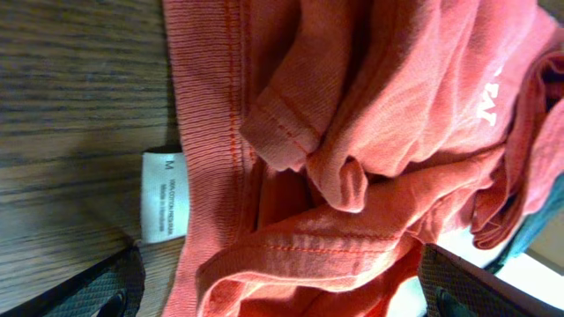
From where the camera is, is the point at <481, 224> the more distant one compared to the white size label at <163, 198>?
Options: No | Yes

Yes

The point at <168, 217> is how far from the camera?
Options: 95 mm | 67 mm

95 mm

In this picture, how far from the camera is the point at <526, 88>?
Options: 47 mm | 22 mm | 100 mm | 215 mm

215 mm

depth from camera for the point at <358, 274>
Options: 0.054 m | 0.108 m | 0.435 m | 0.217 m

0.108 m

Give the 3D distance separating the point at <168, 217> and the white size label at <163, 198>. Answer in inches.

0.3 in.

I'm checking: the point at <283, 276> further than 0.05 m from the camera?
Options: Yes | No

Yes

